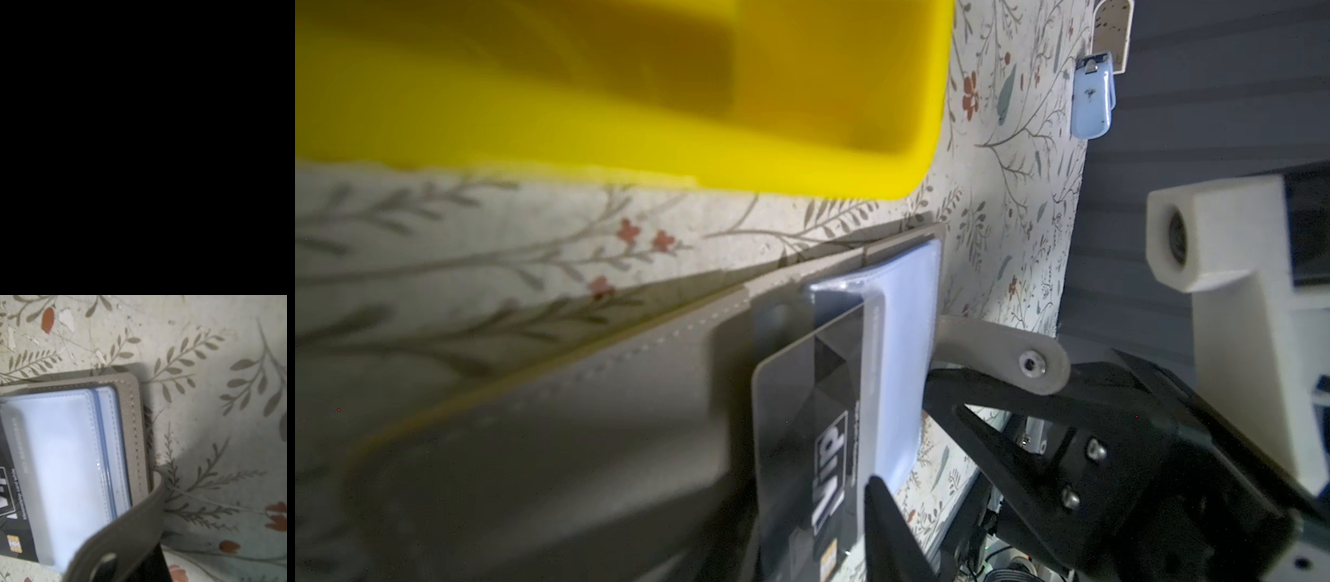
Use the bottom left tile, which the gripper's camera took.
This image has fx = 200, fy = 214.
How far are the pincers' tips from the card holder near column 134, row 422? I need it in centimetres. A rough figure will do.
5cm

